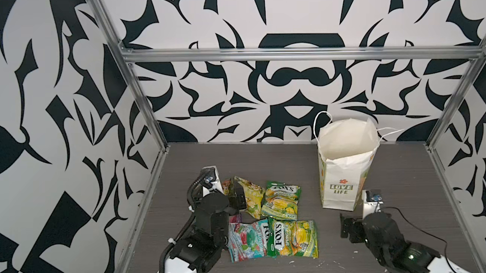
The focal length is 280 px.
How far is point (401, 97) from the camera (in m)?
1.114
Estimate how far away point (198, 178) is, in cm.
52.0
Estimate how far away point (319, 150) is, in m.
0.874
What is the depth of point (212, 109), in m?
1.150
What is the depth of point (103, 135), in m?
0.892
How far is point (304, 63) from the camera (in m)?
0.994
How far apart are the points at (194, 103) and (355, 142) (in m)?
0.643
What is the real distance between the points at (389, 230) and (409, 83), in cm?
70.1
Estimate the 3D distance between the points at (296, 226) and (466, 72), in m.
0.807
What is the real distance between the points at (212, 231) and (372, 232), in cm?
34.1
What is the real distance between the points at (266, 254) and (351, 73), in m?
0.702
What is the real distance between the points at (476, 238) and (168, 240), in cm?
100.3
